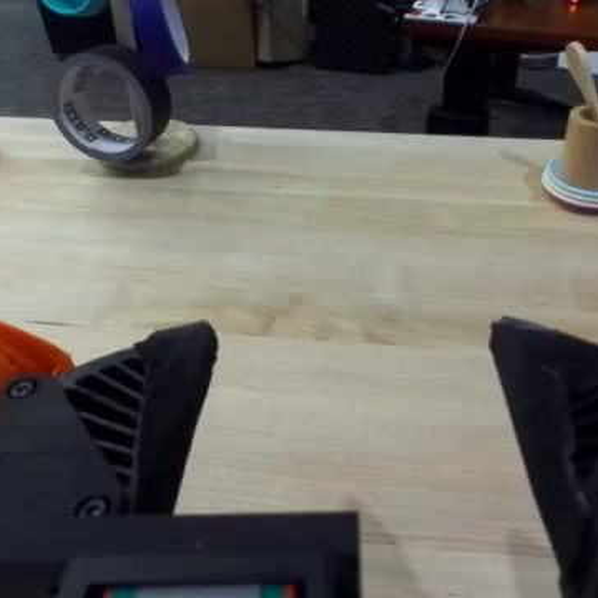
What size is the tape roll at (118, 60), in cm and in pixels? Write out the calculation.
Real size ≈ 9.7 cm
Opposite edges: (112, 45), (112, 160)
Size in pixels = 160 − 45 = 115 px
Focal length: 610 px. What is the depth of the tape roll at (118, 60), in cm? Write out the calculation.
Distance = focal length × real size ÷ size in pixels = 610 × 9.7 ÷ 115 = 51.5 cm
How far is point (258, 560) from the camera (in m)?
0.09
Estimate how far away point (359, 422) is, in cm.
35.1
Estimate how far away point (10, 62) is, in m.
3.15
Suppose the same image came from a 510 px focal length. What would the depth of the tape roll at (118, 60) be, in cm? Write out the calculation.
Distance = focal length × real size ÷ size in pixels = 510 × 9.7 ÷ 115 = 43.0 cm
